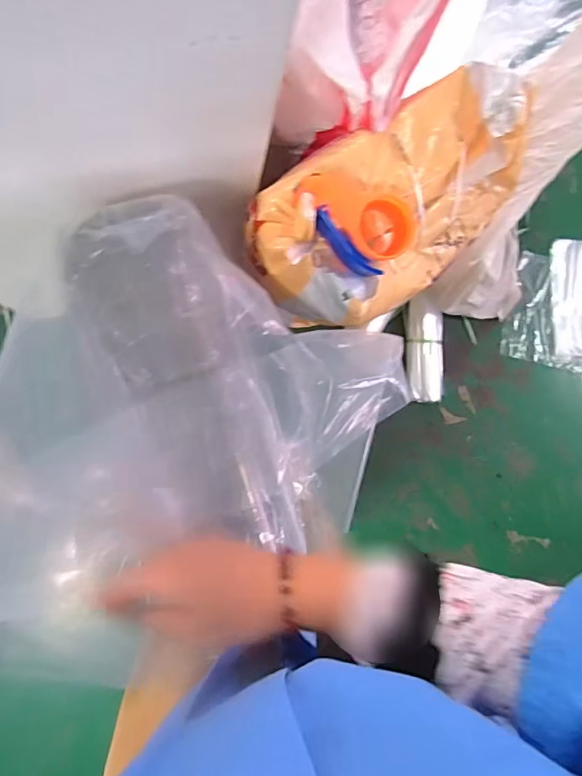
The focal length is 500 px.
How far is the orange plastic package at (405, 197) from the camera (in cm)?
66.8
